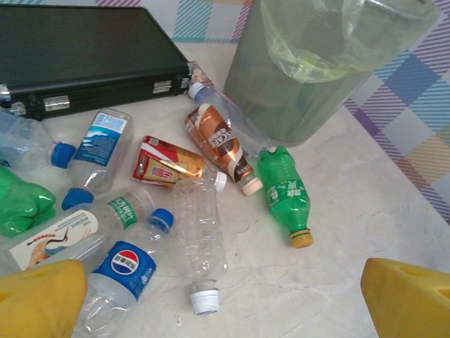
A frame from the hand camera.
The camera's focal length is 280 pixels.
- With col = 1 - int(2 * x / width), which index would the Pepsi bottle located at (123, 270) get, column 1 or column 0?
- Column 1.
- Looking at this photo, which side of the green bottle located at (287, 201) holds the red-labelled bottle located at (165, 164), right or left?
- Left.
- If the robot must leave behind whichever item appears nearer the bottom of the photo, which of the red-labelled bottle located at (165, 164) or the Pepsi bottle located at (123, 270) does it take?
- The red-labelled bottle.
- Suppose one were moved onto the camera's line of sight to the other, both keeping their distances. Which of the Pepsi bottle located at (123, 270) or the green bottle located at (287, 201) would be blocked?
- The green bottle.
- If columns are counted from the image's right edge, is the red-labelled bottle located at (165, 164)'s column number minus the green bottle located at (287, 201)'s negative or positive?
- Positive.
